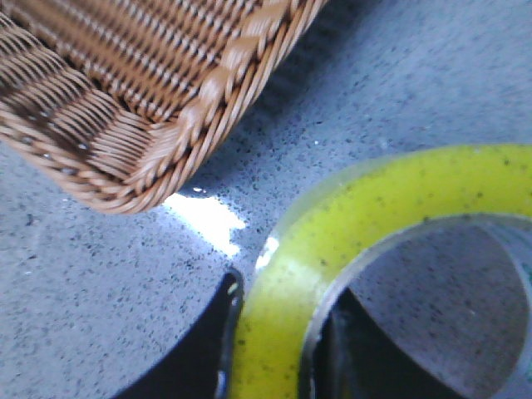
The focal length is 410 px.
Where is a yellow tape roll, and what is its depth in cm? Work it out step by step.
Position in the image: (391, 195)
Endpoints: (234, 351), (500, 145)
Span in the image = √((500 - 234)² + (351 - 145)²) = 336 px
Physical span ≈ 7.2 cm
Depth = focal length · physical span / span in the image = 410 · 7.2 / 336 = 8.8 cm
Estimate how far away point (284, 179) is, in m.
0.239
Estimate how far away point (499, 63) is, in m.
0.229
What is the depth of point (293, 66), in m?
0.240
